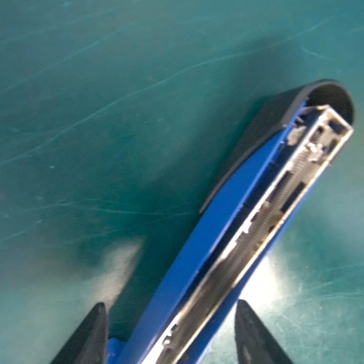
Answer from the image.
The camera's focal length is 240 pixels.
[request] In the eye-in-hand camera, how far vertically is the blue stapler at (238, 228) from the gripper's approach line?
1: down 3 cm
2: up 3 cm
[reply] 2
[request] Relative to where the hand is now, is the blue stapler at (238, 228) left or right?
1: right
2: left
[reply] 1
